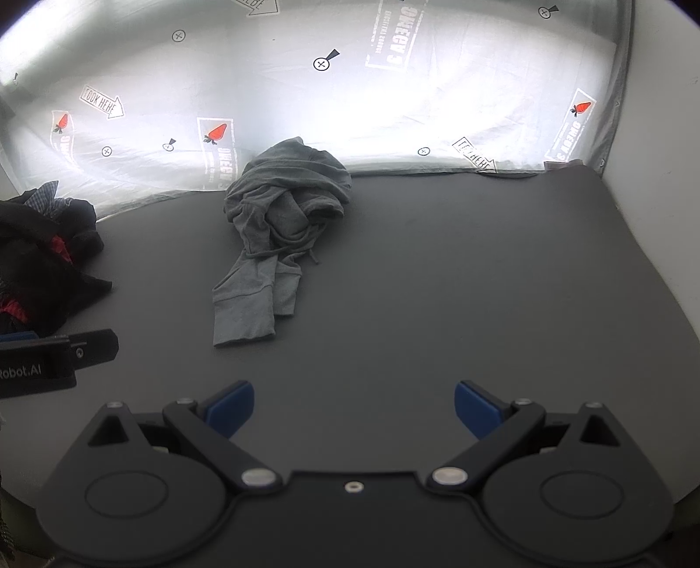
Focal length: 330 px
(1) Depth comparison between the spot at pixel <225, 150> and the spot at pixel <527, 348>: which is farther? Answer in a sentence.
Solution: The spot at pixel <225, 150> is farther.
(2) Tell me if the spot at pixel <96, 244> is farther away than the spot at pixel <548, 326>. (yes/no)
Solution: yes
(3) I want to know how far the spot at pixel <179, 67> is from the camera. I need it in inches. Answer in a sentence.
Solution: The camera is 17.7 inches from the spot at pixel <179, 67>.
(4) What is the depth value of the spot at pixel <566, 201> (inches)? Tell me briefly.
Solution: Roughly 24.7 inches.
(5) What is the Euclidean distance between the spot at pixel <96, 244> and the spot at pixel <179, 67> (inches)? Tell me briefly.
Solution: 17.5 inches or so.
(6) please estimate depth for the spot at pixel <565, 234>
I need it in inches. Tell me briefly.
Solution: Around 22.4 inches.
